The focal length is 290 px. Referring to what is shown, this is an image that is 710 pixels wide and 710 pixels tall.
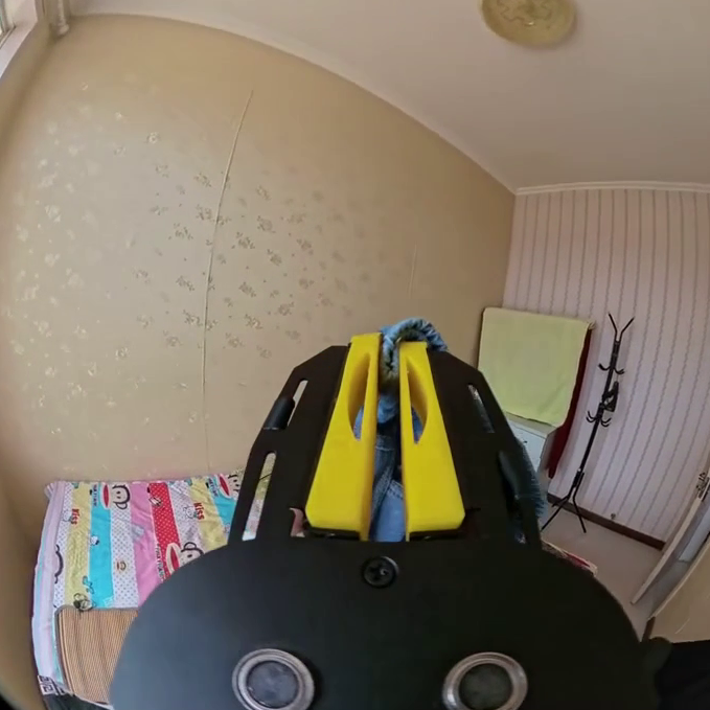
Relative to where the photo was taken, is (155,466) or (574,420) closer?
(155,466)

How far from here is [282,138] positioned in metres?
1.387

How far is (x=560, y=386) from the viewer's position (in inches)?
85.71

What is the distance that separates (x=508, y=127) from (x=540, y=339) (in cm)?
182.9

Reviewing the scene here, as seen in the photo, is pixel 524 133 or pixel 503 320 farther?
pixel 503 320

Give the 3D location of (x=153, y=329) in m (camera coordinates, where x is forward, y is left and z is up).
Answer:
(1.317, 1.036, 0.116)

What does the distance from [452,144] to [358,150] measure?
101.6 cm

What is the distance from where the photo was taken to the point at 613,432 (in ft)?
6.459

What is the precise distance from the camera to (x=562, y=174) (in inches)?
78.48

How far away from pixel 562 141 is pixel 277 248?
90.88 inches

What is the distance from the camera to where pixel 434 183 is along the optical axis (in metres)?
2.032

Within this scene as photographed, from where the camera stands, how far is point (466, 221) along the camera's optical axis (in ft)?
7.605

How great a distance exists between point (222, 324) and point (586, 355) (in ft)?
9.245

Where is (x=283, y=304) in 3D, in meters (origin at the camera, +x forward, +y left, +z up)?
(1.680, 0.418, 0.288)

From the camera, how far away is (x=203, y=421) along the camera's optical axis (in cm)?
155.4

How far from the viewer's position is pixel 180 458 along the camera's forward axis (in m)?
1.509

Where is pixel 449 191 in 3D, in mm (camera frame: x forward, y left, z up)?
(2126, -754, 1363)

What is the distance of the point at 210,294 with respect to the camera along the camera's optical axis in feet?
4.740

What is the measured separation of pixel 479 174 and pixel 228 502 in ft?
10.654

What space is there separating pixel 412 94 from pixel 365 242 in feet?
3.786

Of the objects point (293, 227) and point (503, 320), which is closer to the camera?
point (293, 227)
